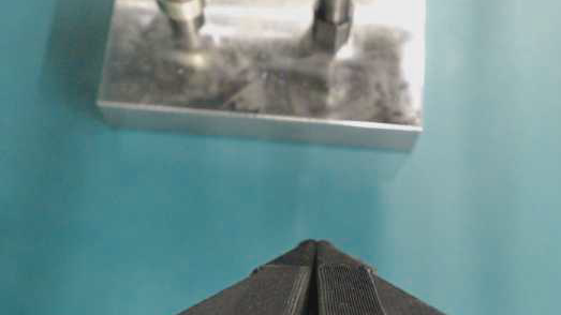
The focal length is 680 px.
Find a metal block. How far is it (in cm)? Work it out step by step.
Location: (251, 72)
Edges: (107, 49), (423, 65)
Span in pixels = sqrt((423 - 107)^2 + (65 - 49)^2) = 316 px
Actual span: about 14.8 cm
Depth = focal length * actual span / span in pixels = 680 * 14.8 / 316 = 31.8 cm
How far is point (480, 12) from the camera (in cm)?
35.9
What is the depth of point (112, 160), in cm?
32.2
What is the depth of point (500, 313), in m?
0.310
